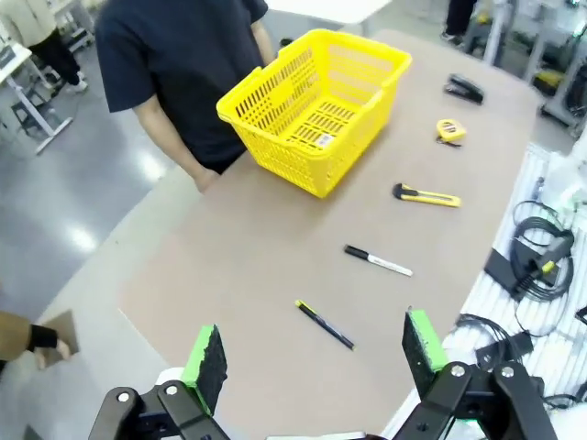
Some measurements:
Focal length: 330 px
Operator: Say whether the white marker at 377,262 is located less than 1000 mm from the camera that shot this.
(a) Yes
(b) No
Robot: a
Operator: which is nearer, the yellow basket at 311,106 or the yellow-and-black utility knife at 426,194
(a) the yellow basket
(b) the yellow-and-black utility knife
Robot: b
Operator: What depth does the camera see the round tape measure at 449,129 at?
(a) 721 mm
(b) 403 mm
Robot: a
